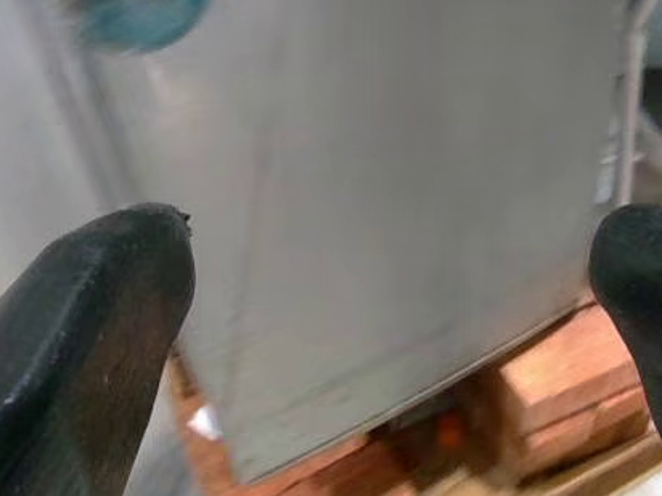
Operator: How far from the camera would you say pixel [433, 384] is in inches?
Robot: 28.6 in
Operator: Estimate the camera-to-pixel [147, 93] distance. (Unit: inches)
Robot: 15.3 in
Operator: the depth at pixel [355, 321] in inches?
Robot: 23.4 in
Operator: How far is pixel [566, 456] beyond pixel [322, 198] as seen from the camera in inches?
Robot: 12.8 in
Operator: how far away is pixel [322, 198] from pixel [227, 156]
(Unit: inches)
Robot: 3.5 in
